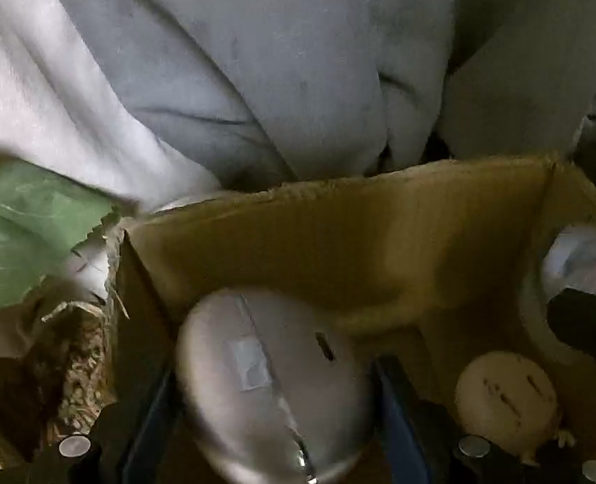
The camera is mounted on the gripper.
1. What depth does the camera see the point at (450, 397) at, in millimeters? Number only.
254
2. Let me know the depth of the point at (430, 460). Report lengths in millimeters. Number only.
70
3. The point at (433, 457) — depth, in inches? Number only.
2.8
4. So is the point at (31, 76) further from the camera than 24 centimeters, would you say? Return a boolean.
False
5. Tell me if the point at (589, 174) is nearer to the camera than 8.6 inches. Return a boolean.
False
